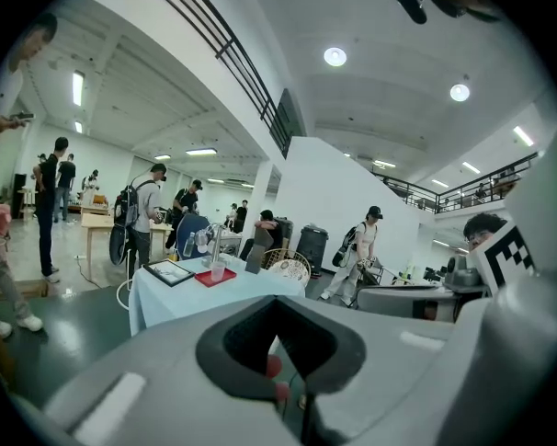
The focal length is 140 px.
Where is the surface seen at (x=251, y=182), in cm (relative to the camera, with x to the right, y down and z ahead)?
(-97.2, -146.8, 485.3)

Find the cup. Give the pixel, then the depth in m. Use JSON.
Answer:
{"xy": [220, 271], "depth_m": 0.571}

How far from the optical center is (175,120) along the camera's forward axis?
215.8 cm

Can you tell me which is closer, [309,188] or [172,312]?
[172,312]

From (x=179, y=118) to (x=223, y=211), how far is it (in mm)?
3599

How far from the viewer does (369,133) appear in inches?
176.98

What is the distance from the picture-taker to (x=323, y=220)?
3.414m

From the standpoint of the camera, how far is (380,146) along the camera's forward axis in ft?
16.266

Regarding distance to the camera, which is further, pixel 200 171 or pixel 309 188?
pixel 200 171

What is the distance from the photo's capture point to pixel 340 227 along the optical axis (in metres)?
3.300

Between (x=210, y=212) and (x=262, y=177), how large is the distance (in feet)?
10.887

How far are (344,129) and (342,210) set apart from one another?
13.218 ft

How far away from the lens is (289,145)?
3.804 meters

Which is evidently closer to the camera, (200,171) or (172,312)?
(172,312)

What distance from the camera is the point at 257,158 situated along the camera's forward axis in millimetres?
3625

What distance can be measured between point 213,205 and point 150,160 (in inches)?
128.96

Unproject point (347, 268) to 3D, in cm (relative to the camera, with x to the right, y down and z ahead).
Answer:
(111.7, 73.3, 204.3)

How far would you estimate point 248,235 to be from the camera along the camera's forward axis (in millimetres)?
2924
